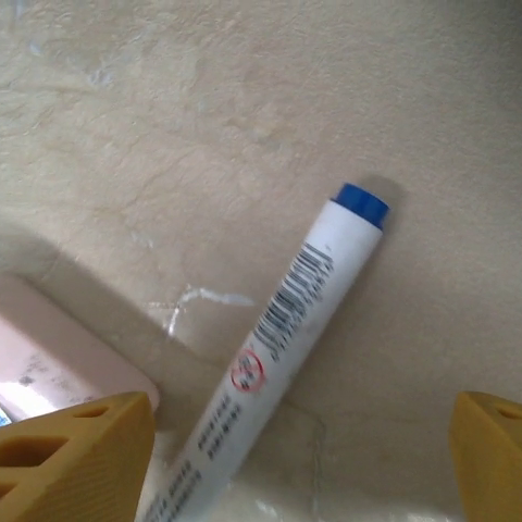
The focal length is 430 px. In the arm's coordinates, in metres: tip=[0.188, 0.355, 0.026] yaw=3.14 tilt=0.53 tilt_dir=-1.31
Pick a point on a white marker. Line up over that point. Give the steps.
White marker: at (281, 337)
Where the gripper would land: (312, 411)
Gap right in the picture ~ -0.006 m
Gap up in the picture ~ 0.019 m
Picture right, in the arm's axes = (cos(yaw), sin(yaw)) = (cos(3.14), sin(3.14)) = (-1.000, 0.002)
Picture up, in the arm's axes = (-sin(yaw), cos(yaw)) = (-0.002, -1.000)
Move = gap right * picture right + gap up * picture up = -0.006 * (-1.000, 0.002) + 0.019 * (-0.002, -1.000) = (0.006, -0.019) m
New position = tip + move = (0.188, 0.355) + (0.006, -0.019) = (0.194, 0.336) m
Distance to move = sqrt(0.006**2 + (-0.019)**2) = 0.01992 m
Lined up before moving (within 0.02 m)? 0.01992 < 0.02, so yes
